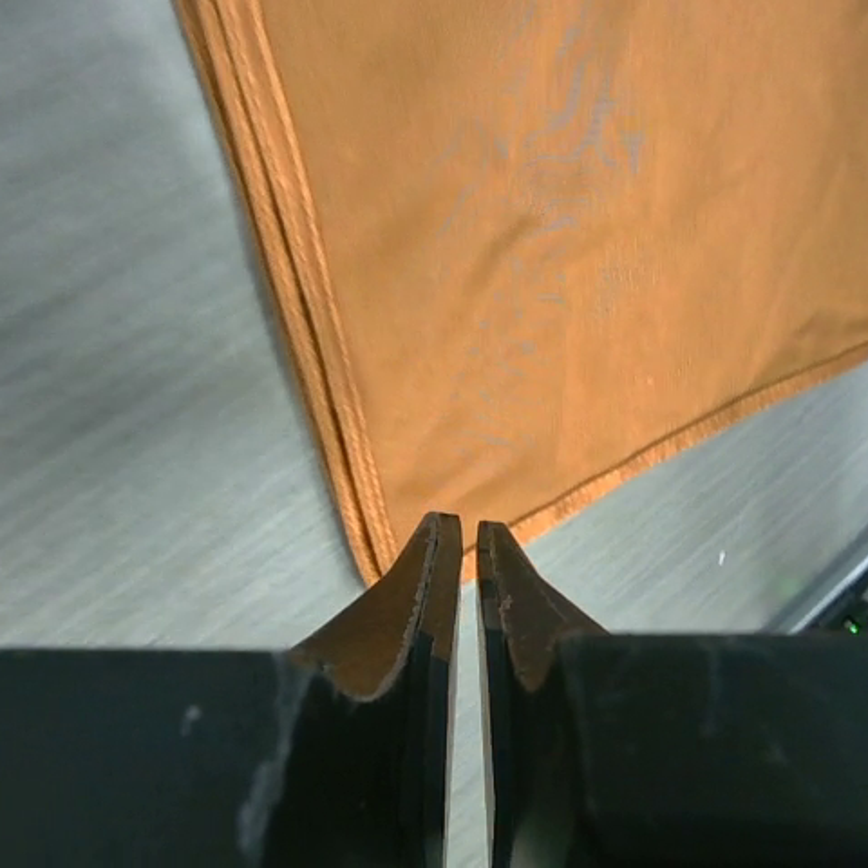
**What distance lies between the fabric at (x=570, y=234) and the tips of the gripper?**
0.096 m

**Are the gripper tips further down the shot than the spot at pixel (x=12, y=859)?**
no

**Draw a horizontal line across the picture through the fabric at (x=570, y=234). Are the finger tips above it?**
no

